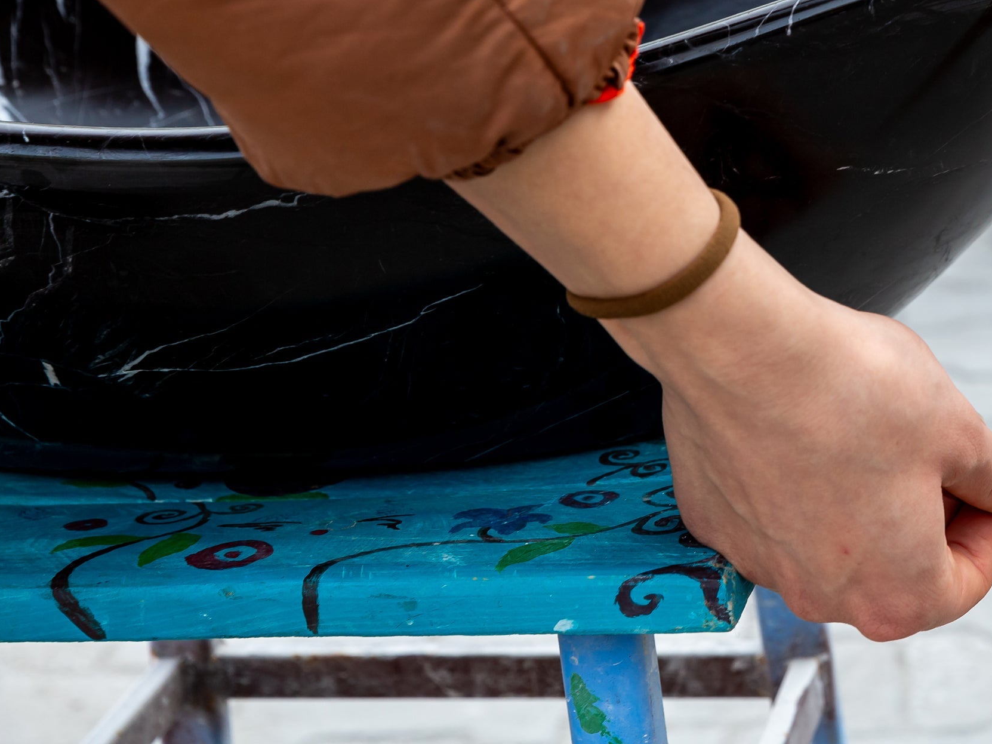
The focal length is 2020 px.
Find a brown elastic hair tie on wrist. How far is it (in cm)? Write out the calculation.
Location: (676, 281)
Endpoints: (596, 319), (739, 227)
Apparent span = √((739 − 596)² + (319 − 227)²) = 170 px
Physical span ≈ 5.1 cm
Depth = focal length × physical span ÷ apparent span = 2020 × 5.1 ÷ 170 = 60.6 cm
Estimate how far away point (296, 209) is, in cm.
67.5
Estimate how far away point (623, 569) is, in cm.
68.9
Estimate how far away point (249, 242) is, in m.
0.682
